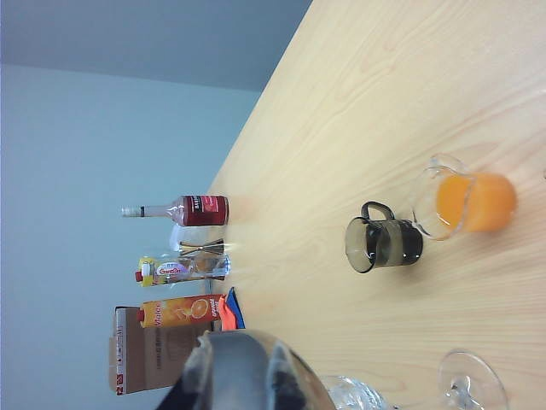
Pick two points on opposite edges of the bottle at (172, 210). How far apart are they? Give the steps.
Actual size ≈ 29.2 cm
Opposite edges: (121, 210), (228, 210)
Size in pixels = 228 - 121 = 107 px
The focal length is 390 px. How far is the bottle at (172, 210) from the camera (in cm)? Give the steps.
Distance = focal length × actual size / size in pixels = 390 × 29.2 / 107 = 106.4 cm
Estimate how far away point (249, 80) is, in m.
2.792
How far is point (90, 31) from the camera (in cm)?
216.7
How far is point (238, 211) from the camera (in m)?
1.043
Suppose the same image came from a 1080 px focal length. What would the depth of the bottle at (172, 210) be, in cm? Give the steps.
Distance = focal length × actual size / size in pixels = 1080 × 29.2 / 107 = 294.7 cm
